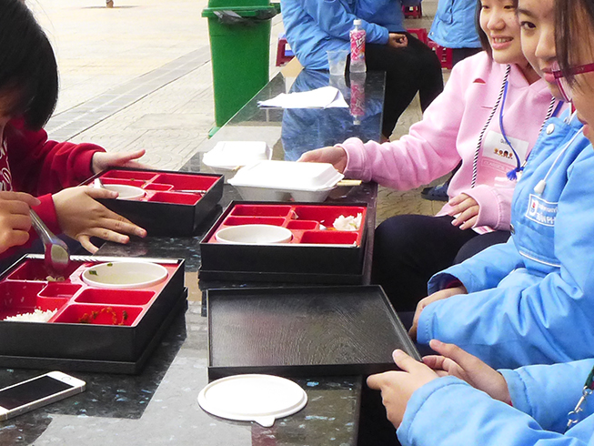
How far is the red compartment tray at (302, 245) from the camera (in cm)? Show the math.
Endpoints: (201, 242), (370, 244)
Physical size ≈ 29.2 cm
Size in pixels = √((370 − 201)² + (244 − 242)²) = 169 px
Focal length ≈ 950 px
Distance from the camera = focal length × physical size ÷ size in pixels = 950 × 29.2 ÷ 169 = 164.1 cm
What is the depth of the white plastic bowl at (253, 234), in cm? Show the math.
Endpoints: (215, 234), (292, 234)
Physical size ≈ 14.4 cm
Size in pixels = 292 − 215 = 77 px
Distance from the camera = focal length × physical size ÷ size in pixels = 950 × 14.4 ÷ 77 = 177.7 cm
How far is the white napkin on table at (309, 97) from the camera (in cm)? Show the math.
Endpoints: (259, 105), (347, 103)
Physical size ≈ 33.4 cm
Size in pixels = √((347 − 259)² + (105 − 103)²) = 88 px
Distance from the camera = focal length × physical size ÷ size in pixels = 950 × 33.4 ÷ 88 = 360.6 cm
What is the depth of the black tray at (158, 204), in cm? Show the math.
Endpoints: (99, 200), (216, 207)
Physical size ≈ 24.4 cm
Size in pixels = √((216 − 99)² + (207 − 200)²) = 117 px
Distance from the camera = focal length × physical size ÷ size in pixels = 950 × 24.4 ÷ 117 = 198.1 cm
